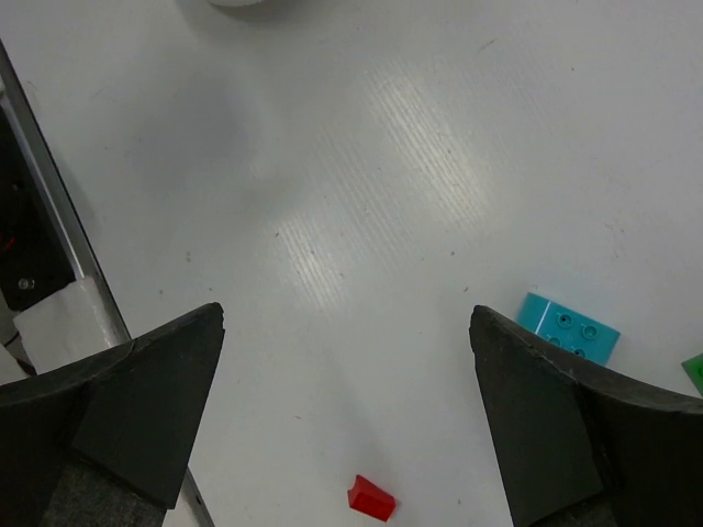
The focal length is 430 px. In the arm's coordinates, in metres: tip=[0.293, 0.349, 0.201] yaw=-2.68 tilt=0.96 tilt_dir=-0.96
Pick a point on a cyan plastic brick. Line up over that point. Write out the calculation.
Cyan plastic brick: at (589, 339)
Going straight down, the gripper lands at: (406, 301)
Offset right in the picture ≈ 0.119 m
Offset up in the picture ≈ -0.022 m
Picture right, in the arm's axes = (cos(yaw), sin(yaw)) = (cos(-2.68), sin(-2.68)) = (-0.895, -0.445)
Picture up, in the arm's axes = (-sin(yaw), cos(yaw)) = (0.445, -0.895)
Move = offset right × picture right + offset up × picture up = 0.119 × (-0.895, -0.445) + (-0.022) × (0.445, -0.895) = (-0.116, -0.033) m
Target = tip + move = (0.293, 0.349) + (-0.116, -0.033) = (0.177, 0.316) m
Length of the move = √((-0.116)² + (-0.033)²) = 0.121 m
Lined up before moving (within 0.02 m)? 0.121 ≥ 0.02, so no
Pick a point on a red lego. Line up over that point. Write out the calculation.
Red lego: at (369, 500)
Going straight down, the gripper lands at: (406, 301)
Offset right in the picture ≈ -0.026 m
Offset up in the picture ≈ -0.147 m
Picture right, in the arm's axes = (cos(yaw), sin(yaw)) = (cos(-2.68), sin(-2.68)) = (-0.895, -0.445)
Picture up, in the arm's axes = (-sin(yaw), cos(yaw)) = (0.445, -0.895)
Move = offset right × picture right + offset up × picture up = -0.026 × (-0.895, -0.445) + (-0.147) × (0.445, -0.895) = (-0.042, 0.143) m
Target = tip + move = (0.293, 0.349) + (-0.042, 0.143) = (0.251, 0.492) m
Length of the move = √((-0.042)² + 0.143²) = 0.149 m
Lined up before moving (within 0.02 m)? 0.149 ≥ 0.02, so no
